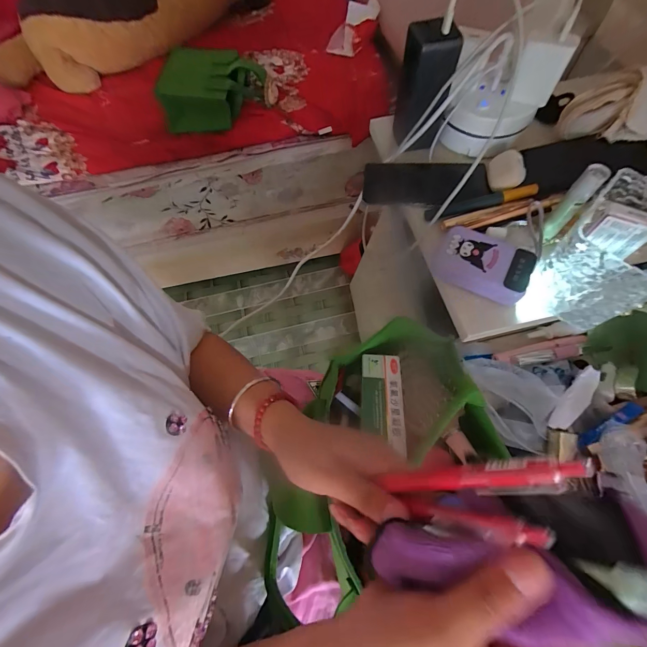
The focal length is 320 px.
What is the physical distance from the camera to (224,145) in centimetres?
85.5

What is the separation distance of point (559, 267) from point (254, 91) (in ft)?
3.021

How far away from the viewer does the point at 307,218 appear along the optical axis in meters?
1.054

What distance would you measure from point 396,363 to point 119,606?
31.4cm

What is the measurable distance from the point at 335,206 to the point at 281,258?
26.9cm

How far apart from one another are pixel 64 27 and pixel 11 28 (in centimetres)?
30.7

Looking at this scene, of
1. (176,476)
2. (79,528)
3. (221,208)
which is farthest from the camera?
(221,208)

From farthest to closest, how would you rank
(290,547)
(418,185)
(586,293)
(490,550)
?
(418,185), (290,547), (586,293), (490,550)

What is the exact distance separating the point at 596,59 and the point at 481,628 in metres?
0.836

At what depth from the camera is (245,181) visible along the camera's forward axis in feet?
2.946

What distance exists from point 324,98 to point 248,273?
24.33 inches

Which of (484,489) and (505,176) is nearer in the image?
(484,489)

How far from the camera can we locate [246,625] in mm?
295

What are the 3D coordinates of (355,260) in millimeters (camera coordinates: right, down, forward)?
(112, -221, 1119)

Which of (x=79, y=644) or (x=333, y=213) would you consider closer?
(x=79, y=644)

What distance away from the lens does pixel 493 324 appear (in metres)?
0.343

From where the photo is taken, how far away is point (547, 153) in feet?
1.425

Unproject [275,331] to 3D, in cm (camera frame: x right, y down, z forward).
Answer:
(-17.6, 2.7, 115.5)

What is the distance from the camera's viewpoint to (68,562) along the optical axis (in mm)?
171

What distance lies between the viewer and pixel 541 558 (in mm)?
139

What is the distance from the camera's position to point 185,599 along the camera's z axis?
202mm

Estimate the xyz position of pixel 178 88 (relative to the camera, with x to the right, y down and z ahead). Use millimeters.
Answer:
(-362, -588, 797)

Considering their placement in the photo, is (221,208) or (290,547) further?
(221,208)
